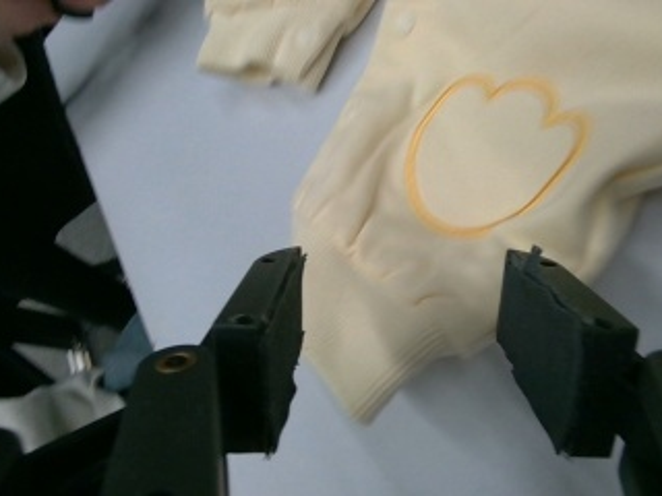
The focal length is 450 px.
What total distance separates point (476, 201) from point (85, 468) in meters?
0.119

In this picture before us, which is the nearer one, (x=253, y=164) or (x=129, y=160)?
(x=253, y=164)

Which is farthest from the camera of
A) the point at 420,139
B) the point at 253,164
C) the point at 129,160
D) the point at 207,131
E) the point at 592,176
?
the point at 129,160

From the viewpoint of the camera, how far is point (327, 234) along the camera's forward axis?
0.544 feet

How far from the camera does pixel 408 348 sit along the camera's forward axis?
137 millimetres

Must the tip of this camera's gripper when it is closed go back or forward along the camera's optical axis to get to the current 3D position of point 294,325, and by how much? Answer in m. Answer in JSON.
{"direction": "back", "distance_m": 0.019}

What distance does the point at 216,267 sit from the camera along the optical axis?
221mm

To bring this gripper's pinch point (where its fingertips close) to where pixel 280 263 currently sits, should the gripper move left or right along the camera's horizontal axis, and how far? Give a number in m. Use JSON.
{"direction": "left", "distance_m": 0.026}

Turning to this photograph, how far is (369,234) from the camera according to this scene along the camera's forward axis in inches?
6.24

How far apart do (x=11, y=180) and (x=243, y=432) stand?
426mm

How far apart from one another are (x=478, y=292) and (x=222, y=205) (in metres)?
0.154

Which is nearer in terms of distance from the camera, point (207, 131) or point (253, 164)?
point (253, 164)

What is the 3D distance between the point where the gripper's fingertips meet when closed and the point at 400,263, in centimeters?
3.6

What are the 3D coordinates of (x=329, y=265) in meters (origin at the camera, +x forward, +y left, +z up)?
(0.162, 0.000, -0.006)

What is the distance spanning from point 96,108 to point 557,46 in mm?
344

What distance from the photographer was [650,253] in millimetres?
121

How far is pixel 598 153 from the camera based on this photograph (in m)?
0.117

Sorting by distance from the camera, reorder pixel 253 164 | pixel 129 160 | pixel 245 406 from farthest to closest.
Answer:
pixel 129 160, pixel 253 164, pixel 245 406

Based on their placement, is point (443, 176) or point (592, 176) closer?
point (592, 176)

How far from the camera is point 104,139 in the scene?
0.335 m

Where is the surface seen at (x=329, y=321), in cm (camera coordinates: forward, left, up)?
(15.4, 0.0, -2.5)

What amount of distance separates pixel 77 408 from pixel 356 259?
29.8 cm

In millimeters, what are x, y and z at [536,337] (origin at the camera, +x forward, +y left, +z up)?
(81, -38, -17)

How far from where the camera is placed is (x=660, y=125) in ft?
0.354

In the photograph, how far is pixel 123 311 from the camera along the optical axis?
536 millimetres

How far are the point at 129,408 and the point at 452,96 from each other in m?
0.140

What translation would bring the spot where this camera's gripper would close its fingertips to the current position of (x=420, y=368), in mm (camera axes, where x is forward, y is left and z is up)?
(26, -12, -31)
